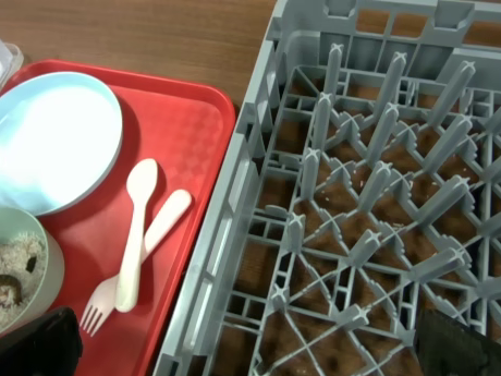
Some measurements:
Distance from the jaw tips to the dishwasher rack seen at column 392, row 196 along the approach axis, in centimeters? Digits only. 23.1
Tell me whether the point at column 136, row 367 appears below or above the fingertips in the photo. below
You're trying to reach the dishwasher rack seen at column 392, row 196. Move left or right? right
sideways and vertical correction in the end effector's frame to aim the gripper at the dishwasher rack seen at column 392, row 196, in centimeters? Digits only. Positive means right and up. 13.6, -6.8
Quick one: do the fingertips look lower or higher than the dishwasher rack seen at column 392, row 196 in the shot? lower
